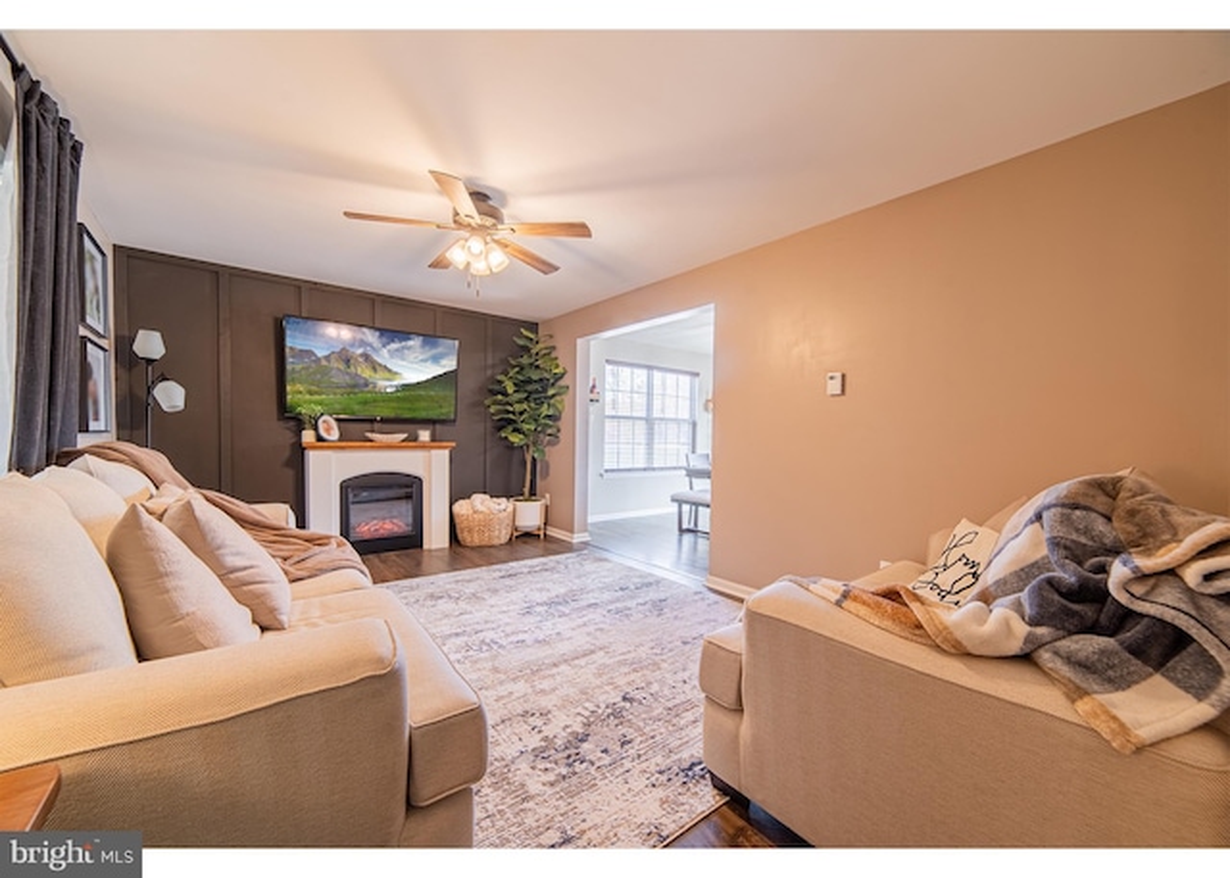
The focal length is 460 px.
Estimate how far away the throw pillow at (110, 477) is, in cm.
175.9
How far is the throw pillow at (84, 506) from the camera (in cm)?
121.4
